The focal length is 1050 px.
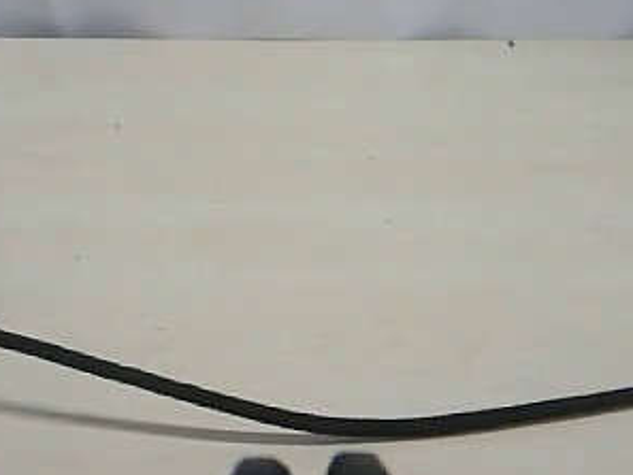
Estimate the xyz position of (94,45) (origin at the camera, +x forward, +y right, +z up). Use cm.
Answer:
(71.8, -15.1, 13.0)

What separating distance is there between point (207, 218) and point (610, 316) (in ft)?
0.660

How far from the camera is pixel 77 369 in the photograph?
0.404 metres

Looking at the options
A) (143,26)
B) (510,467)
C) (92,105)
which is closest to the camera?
(510,467)

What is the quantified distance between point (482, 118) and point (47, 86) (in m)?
0.270

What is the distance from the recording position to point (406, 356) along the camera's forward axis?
444 mm

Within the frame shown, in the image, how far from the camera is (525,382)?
1.420 ft

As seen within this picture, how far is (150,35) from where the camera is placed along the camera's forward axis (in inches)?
28.79

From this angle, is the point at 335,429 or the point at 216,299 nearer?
the point at 335,429

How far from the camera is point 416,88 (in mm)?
667

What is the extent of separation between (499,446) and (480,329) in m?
0.073

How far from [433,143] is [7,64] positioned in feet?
0.947

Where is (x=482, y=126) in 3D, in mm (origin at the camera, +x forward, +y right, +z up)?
(623, 97, 65)

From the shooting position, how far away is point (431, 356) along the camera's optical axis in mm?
445

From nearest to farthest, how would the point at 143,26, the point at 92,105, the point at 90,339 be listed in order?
the point at 90,339 < the point at 92,105 < the point at 143,26

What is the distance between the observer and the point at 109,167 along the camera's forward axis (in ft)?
1.892

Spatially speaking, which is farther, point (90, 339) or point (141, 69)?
point (141, 69)

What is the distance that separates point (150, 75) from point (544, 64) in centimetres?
25.7

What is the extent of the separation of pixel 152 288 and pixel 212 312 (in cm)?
3.3

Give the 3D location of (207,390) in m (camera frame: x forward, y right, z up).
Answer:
(0.407, -0.043, -0.060)

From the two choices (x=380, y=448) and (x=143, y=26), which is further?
(x=143, y=26)

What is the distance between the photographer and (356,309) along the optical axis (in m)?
0.472

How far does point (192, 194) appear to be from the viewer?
21.74 inches
